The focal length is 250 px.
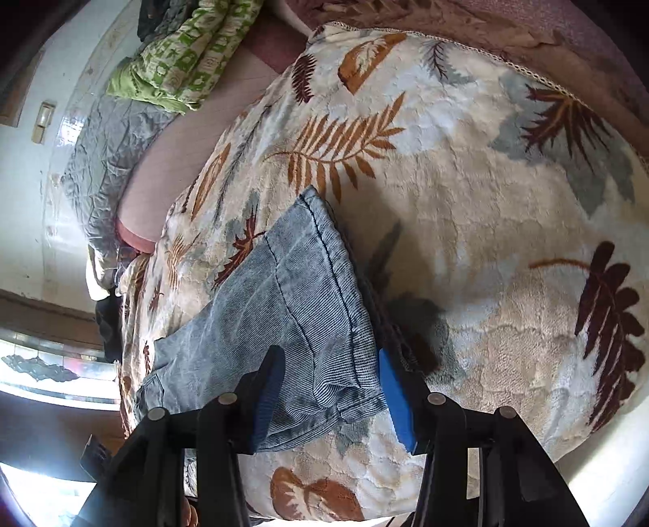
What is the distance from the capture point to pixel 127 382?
1.822ft

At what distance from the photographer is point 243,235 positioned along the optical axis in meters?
0.295

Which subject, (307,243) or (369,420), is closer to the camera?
(369,420)

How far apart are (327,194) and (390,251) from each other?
91mm

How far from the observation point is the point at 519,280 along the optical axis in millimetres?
109

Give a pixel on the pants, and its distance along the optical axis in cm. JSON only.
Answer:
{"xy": [292, 307], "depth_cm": 19.2}

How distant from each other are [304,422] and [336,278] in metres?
0.111

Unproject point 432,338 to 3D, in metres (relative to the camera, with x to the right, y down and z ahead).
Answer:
(0.061, 0.031, 0.135)

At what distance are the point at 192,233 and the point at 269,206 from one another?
0.741 feet

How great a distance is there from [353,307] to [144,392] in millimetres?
508

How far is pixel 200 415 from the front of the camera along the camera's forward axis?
66mm

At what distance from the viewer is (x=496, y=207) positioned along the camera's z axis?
124 mm

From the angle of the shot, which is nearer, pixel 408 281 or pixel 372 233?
pixel 408 281

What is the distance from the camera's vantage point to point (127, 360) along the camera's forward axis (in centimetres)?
58.6

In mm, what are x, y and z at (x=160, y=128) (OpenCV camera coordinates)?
(-412, -386, 415)

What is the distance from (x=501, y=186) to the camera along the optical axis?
0.123 m

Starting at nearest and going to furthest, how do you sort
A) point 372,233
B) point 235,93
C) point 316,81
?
point 372,233 → point 316,81 → point 235,93

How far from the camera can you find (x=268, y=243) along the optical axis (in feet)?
0.739
